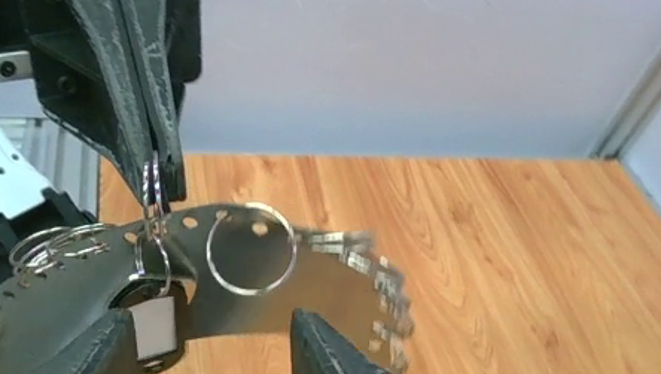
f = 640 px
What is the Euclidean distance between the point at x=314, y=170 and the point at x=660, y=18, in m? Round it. 0.46 metres.
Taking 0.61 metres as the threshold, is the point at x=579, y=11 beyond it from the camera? Yes.
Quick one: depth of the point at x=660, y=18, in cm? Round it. 88 centimetres.
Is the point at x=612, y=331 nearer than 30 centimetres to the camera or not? No.
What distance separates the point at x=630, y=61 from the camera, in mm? 919 millimetres.
